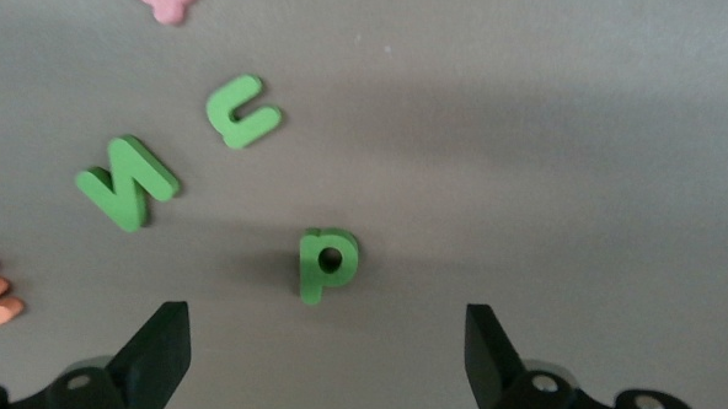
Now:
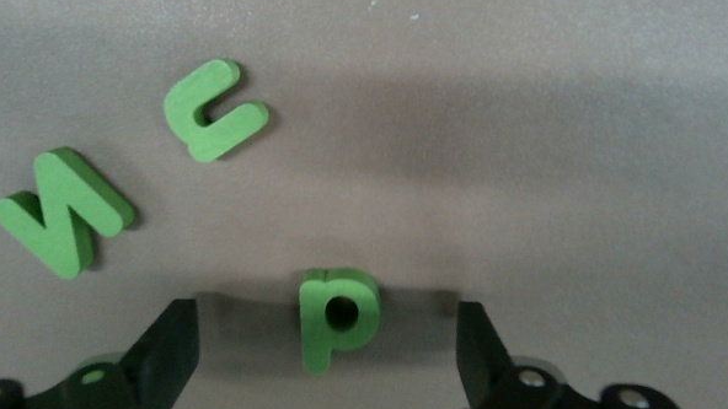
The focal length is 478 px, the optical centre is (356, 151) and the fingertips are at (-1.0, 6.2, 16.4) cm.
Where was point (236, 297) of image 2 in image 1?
[253, 247]
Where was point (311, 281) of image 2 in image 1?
[308, 236]
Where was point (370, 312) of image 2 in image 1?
[351, 259]
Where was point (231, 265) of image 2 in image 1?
[250, 225]
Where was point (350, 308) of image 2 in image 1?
[336, 256]
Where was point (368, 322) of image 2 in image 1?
[348, 266]
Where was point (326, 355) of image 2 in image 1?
[318, 290]
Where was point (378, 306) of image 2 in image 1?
[357, 255]
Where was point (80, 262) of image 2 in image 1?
[138, 219]
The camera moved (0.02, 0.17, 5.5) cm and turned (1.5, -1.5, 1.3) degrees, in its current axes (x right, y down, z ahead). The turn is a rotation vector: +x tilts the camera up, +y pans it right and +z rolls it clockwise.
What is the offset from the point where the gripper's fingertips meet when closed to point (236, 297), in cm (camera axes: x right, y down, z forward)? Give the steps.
In image 1: (253, 247)
Lens distortion: small
Without the rotation = (253, 247) rotated by (-1.5, 1.5, -1.3) degrees = (268, 262)
Shift in y = 262 - 297 = -35 px
Pixels from centre = 262 - 151 = 111 px
Depth = (focal length · move down - pixels from centre · move ahead) / shift = (478 · 0.17 - 111 · 5.5) / (-35) = (81.26 - 610.5) / (-35) = -529.24 / (-35) = 15.1 cm
Right of the camera = (x - centre x) · depth / focal length = (236 - 356) · 15.1 / 478 = -3.8 cm
Down from the camera = (y - centre y) · depth / focal length = (297 - 151) · 15.1 / 478 = 4.6 cm
Offset = (right, down, depth) - fingertips = (-3.8, 4.6, 15.1) - (-1.0, 6.2, 16.4) = (-2.8, -1.6, -1.3) cm
Between the fingers? maybe
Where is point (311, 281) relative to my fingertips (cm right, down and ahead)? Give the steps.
In image 1: (308, 236)
Lens distortion: small
Without the rotation = (308, 236) rotated by (-1.5, 1.5, -1.3) degrees = (322, 250)
Shift in y = 250 - 281 = -31 px
Pixels from centre = 250 - 151 = 99 px
Depth = (focal length · move down - pixels from centre · move ahead) / shift = (478 · 0.17 - 99 · 5.5) / (-31) = (81.26 - 544.5) / (-31) = -463.24 / (-31) = 14.9 cm
Right of the camera = (x - centre x) · depth / focal length = (311 - 356) · 14.9 / 478 = -1.4 cm
Down from the camera = (y - centre y) · depth / focal length = (281 - 151) · 14.9 / 478 = 4.1 cm
Offset = (right, down, depth) - fingertips = (-1.4, 4.1, 14.9) - (-1.0, 6.2, 16.4) = (-0.4, -2.1, -1.5) cm
Between the fingers? no
